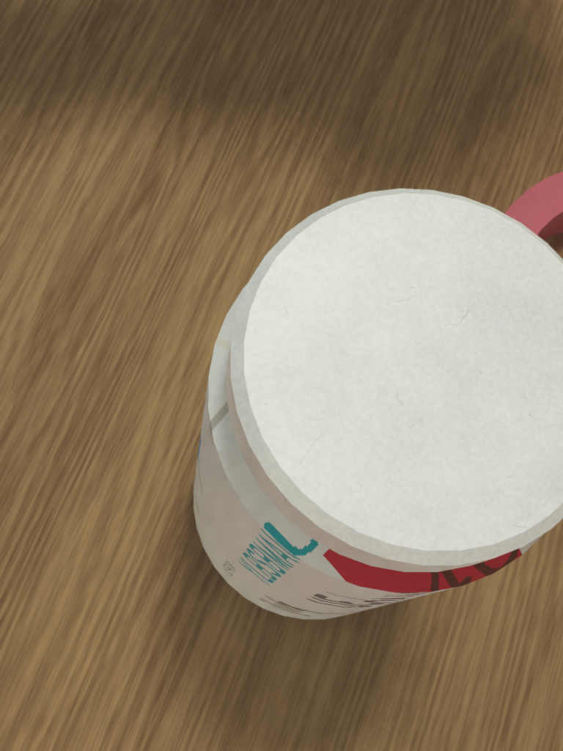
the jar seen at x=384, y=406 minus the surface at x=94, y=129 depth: -6 in
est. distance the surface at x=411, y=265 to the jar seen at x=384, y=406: 1 in
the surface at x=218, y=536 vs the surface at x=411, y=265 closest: the surface at x=411, y=265
